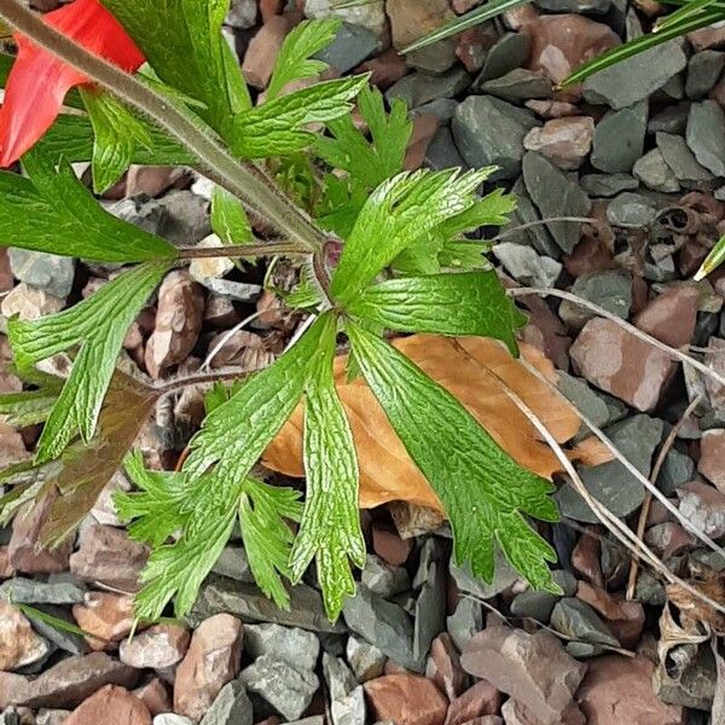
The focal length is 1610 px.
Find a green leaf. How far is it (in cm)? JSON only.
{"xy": [330, 487], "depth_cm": 36.0}
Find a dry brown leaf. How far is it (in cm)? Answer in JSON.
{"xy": [462, 383], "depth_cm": 42.6}
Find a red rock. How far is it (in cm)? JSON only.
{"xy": [526, 668], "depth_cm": 40.2}
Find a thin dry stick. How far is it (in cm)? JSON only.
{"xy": [650, 494], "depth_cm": 41.9}
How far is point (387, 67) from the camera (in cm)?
46.3
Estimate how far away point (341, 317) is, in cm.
36.7
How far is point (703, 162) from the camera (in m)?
0.433
